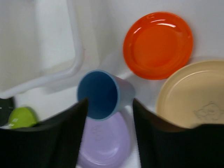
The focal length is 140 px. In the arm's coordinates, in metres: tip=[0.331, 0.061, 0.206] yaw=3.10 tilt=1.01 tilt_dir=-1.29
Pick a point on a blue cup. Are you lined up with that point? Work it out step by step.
Blue cup: pixel (99, 93)
Where the gripper would land, going straight down: (150, 95)
Error right in the picture: about -0.092 m
Error up in the picture: about 0.005 m
Picture right, in the arm's axes = (cos(yaw), sin(yaw)) = (cos(3.10), sin(3.10)) = (-0.999, 0.042)
Picture up, in the arm's axes = (-sin(yaw), cos(yaw)) = (-0.042, -0.999)
Move = error right * picture right + error up * picture up = -0.092 * (-0.999, 0.042) + 0.005 * (-0.042, -0.999) = (0.092, -0.009) m
New position = tip + move = (0.331, 0.061) + (0.092, -0.009) = (0.423, 0.052) m
Distance to move = sqrt(0.092^2 + (-0.009)^2) = 0.092 m
Lined up (within 0.02 m)? 0.092 >= 0.02, so no
